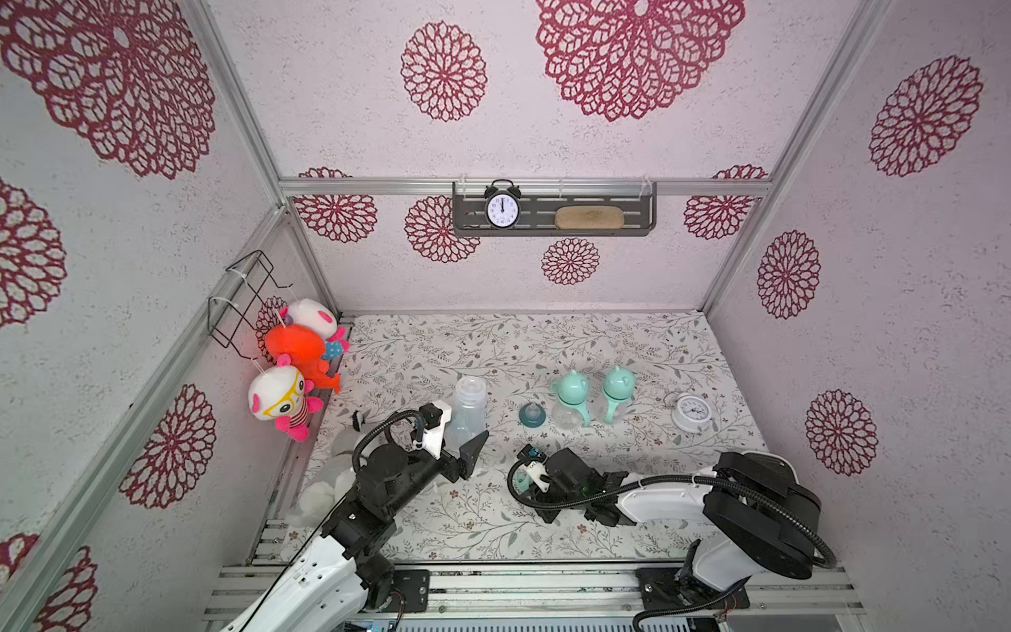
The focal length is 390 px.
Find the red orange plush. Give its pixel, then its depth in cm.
(294, 341), 90.3 cm
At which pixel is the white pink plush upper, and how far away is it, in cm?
(311, 313), 95.3 cm
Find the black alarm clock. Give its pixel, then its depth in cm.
(503, 197), 90.7 cm
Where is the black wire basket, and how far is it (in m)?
(224, 319), 0.738 m
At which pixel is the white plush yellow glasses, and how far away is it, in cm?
(279, 394), 81.3 cm
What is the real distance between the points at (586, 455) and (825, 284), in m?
0.632
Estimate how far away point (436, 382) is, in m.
1.073
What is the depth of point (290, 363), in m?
0.865
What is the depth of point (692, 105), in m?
0.830
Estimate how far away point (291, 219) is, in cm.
98.8
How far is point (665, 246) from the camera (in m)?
1.105
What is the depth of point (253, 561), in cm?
81.3
